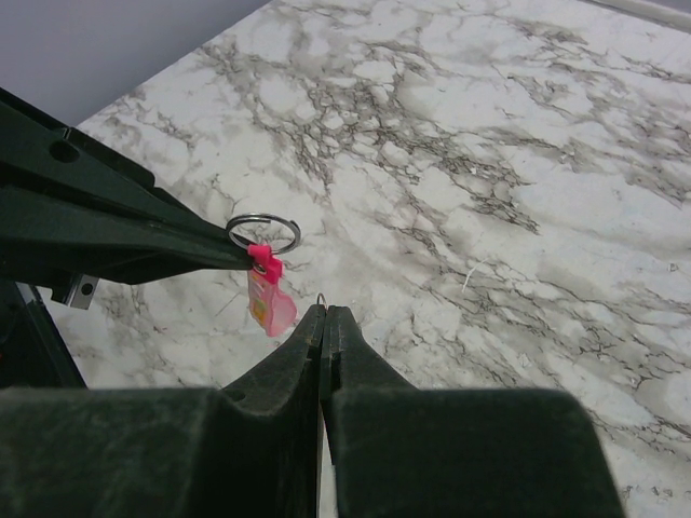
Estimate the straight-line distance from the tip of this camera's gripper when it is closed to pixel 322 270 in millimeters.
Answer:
242

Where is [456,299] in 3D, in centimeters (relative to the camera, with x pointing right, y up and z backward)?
(9.0, -3.2, -35.4)

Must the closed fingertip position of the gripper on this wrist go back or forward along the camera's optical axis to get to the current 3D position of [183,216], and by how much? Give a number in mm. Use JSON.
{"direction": "forward", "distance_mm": 26}

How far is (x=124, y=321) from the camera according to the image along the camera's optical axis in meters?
0.40

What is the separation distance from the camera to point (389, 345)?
343mm

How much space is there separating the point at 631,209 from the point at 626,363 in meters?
0.14

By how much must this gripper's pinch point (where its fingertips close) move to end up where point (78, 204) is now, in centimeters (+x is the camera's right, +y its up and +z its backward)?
(-9.9, 4.0, -1.6)

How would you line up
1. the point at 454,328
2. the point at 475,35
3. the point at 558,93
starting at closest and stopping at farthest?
1. the point at 454,328
2. the point at 558,93
3. the point at 475,35

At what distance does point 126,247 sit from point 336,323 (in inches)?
3.87

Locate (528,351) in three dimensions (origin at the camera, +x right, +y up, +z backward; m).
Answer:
(0.138, -0.069, -0.322)

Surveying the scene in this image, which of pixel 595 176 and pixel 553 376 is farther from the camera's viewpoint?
pixel 595 176

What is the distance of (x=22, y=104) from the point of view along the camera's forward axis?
0.18 m

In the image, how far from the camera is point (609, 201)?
377mm

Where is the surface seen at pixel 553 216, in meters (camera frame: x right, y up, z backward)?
(0.184, 0.040, -0.378)

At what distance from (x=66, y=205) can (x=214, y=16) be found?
0.62 metres

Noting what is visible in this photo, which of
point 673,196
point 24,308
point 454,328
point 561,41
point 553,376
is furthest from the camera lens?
point 561,41

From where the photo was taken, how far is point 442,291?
0.36m

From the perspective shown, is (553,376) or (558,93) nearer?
(553,376)

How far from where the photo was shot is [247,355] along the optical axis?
1.180 ft

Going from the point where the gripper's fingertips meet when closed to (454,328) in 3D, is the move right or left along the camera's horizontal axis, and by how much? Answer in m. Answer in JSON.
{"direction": "right", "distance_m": 0.092}

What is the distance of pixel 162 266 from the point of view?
0.20m

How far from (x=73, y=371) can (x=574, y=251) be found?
45.4 cm

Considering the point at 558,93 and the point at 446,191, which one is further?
the point at 558,93

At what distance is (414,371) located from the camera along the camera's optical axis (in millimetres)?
329

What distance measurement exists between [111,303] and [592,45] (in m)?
0.59

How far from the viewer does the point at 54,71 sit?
56.3 centimetres

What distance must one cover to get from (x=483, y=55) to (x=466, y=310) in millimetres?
336
